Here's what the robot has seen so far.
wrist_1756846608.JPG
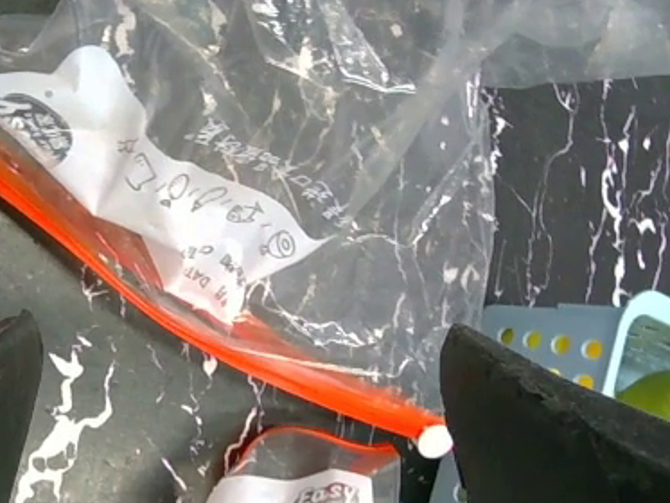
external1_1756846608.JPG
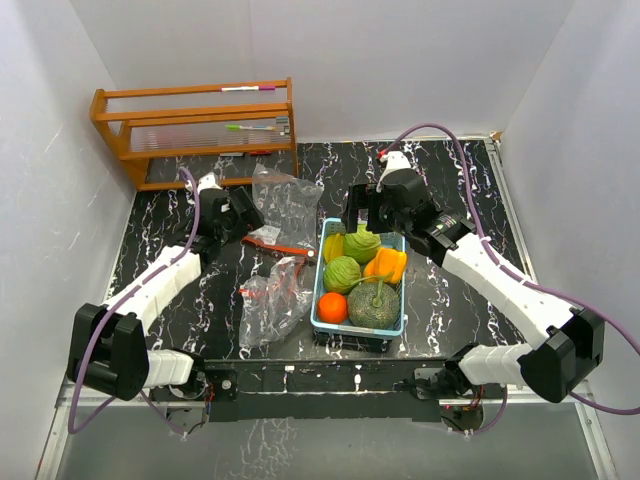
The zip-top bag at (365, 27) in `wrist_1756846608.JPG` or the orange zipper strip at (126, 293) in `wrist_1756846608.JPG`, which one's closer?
orange zipper strip

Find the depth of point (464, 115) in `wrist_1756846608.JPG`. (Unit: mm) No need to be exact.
352

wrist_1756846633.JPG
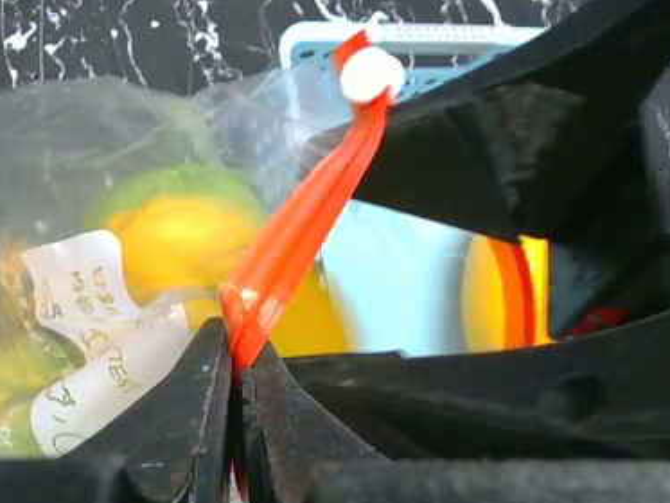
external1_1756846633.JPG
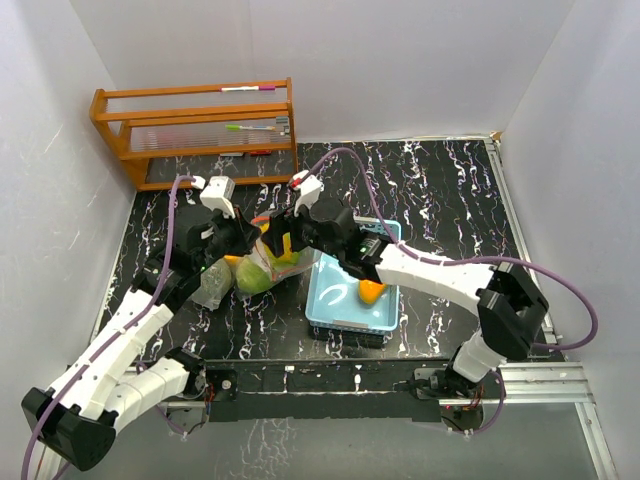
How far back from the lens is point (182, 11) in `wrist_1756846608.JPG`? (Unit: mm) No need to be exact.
268

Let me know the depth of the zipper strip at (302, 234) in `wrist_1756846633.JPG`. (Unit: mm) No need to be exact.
141

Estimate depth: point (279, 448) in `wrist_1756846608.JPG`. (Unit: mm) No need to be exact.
280

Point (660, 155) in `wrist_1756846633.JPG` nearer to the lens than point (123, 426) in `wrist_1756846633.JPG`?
no

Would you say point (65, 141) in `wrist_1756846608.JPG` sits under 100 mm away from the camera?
no

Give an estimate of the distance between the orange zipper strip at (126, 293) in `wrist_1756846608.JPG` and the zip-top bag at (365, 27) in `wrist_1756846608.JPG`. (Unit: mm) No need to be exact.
160

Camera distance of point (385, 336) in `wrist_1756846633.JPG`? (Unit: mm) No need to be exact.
434

